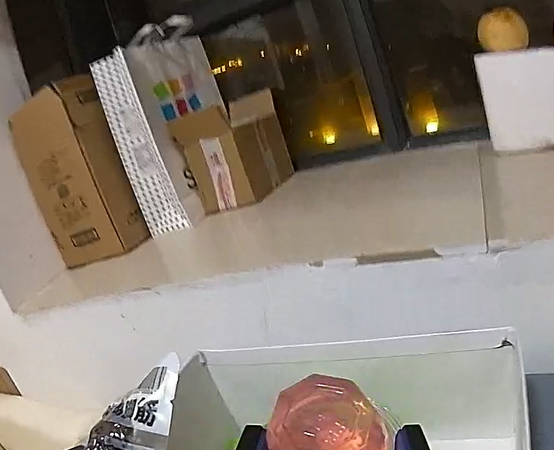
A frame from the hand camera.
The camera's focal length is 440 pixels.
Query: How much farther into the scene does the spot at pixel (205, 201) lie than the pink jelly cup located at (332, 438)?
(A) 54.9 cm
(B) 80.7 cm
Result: (B)
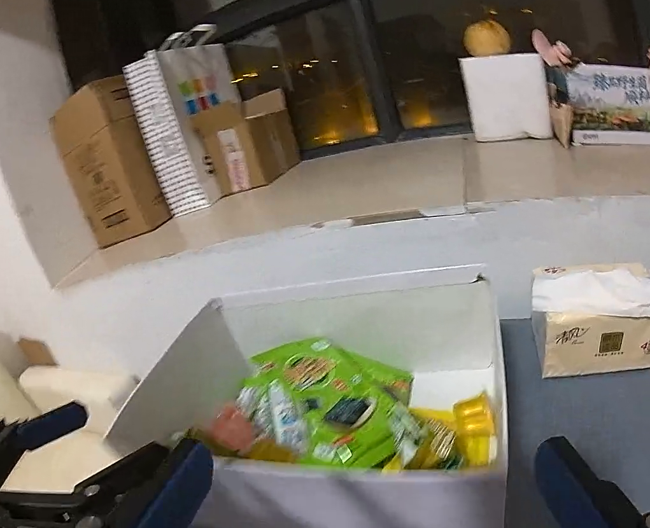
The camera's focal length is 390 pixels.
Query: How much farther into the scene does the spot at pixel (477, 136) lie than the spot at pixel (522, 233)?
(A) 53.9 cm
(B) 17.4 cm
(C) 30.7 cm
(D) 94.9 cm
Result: (C)
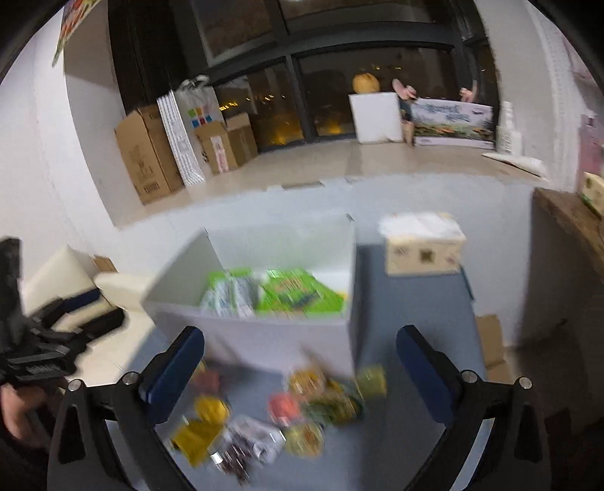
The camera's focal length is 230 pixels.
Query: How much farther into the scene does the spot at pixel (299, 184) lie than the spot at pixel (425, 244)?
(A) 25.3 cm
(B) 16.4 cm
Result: (B)
